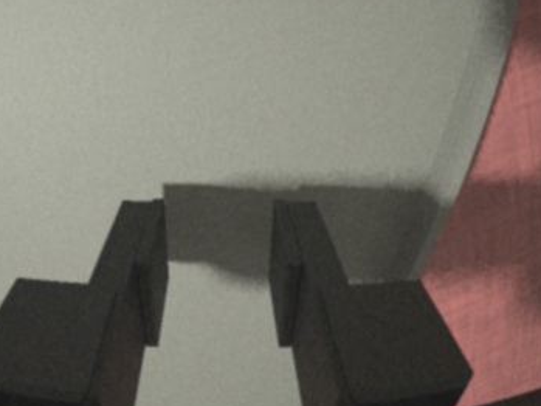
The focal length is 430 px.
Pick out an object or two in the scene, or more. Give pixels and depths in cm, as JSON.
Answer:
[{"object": "tray", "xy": [107, 25], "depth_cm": 7.4}]

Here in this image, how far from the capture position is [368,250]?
0.336 feet

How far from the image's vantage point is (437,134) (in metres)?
0.090

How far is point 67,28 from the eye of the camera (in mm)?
73

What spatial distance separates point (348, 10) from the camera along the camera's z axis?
77mm

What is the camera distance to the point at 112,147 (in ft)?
0.280

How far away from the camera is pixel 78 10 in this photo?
0.072 m

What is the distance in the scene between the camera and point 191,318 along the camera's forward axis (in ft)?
0.352

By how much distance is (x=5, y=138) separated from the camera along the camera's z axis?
0.268 feet

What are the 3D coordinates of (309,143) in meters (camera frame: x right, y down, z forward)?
(0.008, -0.012, 0.089)
